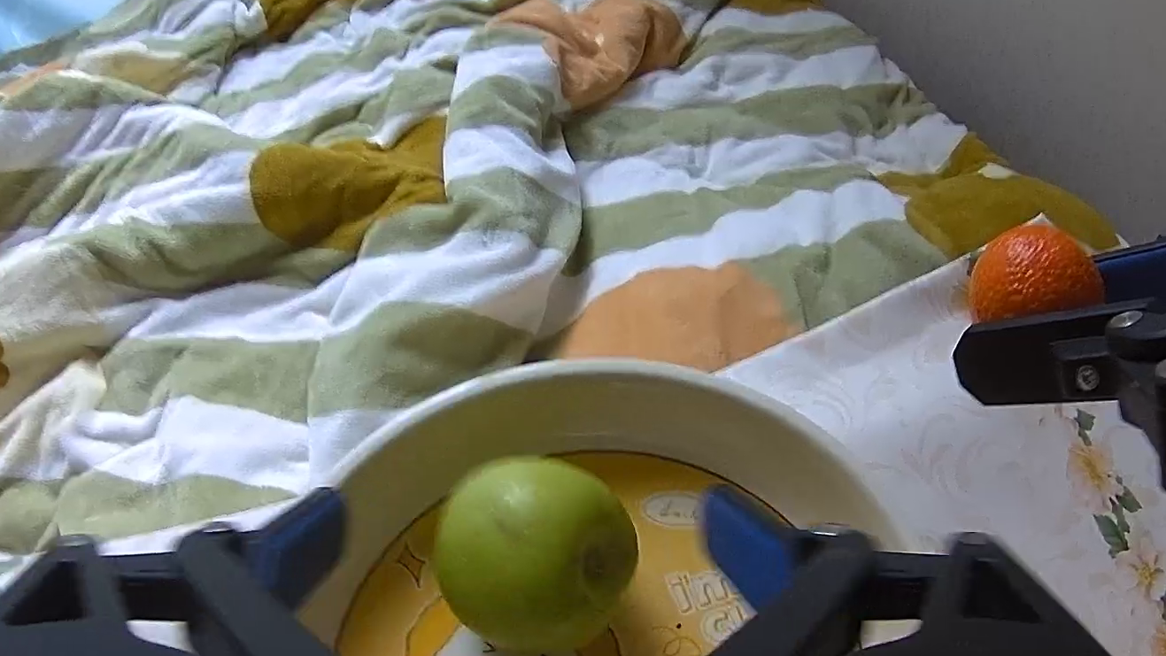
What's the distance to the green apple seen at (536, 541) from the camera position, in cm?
15 centimeters
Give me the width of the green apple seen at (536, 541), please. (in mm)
52 millimeters
